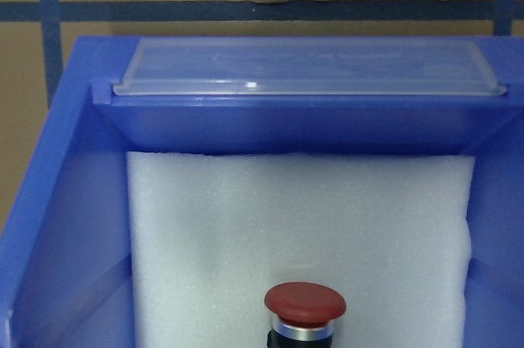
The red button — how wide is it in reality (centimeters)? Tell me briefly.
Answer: Just about 3.7 cm.
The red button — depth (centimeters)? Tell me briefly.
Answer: I'd estimate 20.8 cm.
